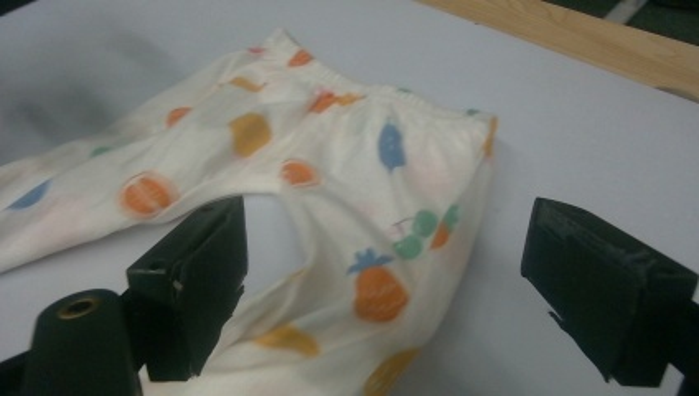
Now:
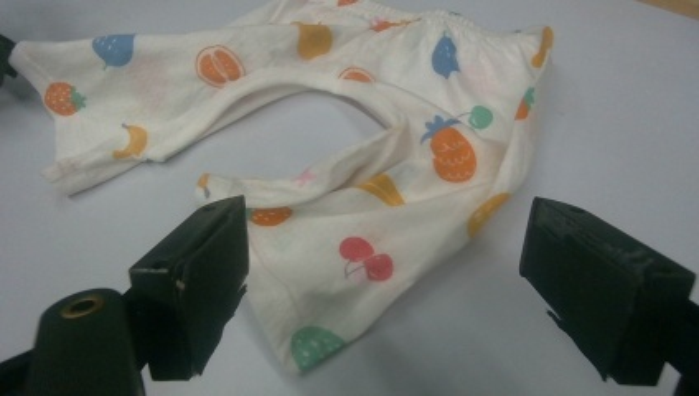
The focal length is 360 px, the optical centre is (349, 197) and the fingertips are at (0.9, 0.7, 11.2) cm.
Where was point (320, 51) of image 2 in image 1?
[259, 144]
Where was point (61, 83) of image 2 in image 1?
out of view
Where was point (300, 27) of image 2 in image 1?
[232, 126]
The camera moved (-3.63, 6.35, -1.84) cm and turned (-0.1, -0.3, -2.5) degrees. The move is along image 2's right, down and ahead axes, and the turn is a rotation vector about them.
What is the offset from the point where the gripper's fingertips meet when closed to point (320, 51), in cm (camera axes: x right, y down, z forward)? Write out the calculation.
In image 1: (259, 144)
Lens distortion: small
With the camera's turn undone = (259, 144) rotated by (0.1, 0.3, 2.5) degrees = (263, 140)
Parallax in y = 140 - 51 = 89 px
Pixels from centre = 140 - 197 = -57 px
Depth = (focal length * move down - pixels from centre * move ahead) / parallax = (360 * 6.35 - (-57) * (-1.84)) / 89 = (2286 - 104.88) / 89 = 2181.12 / 89 = 24.5 cm
Right of the camera = (x - centre x) * depth / focal length = (320 - 349) * 24.5 / 360 = -2.0 cm
Down from the camera = (y - centre y) * depth / focal length = (51 - 197) * 24.5 / 360 = -9.9 cm
Offset = (right, down, depth) - fingertips = (-2.0, -9.9, 24.5) - (0.9, 0.7, 11.2) = (-2.9, -10.6, 13.3) cm
Between the fingers? no
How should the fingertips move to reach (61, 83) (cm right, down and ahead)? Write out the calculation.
In image 1: out of view, so can't triangulate
Estimated depth: about 23.5 cm
Right of the camera: about -19.0 cm
Down from the camera: about -7.5 cm
Offset = (right, down, depth) - fingertips = (-19.0, -7.5, 23.5) - (0.9, 0.7, 11.2) = (-19.9, -8.2, 12.3) cm
Between the fingers? no
